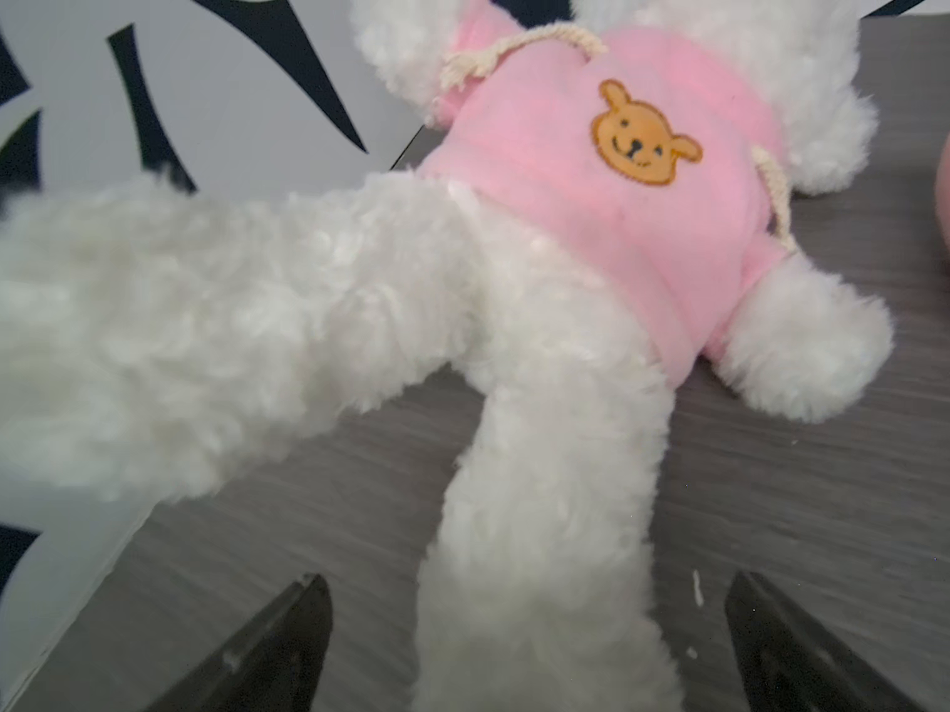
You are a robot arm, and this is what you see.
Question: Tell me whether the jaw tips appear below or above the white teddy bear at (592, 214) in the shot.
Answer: below

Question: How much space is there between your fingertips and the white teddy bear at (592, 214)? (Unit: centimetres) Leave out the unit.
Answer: 9.6

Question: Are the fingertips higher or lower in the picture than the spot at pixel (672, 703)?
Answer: higher

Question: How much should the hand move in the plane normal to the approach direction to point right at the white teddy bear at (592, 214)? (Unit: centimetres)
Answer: 2.0 to the right, then 6.8 up

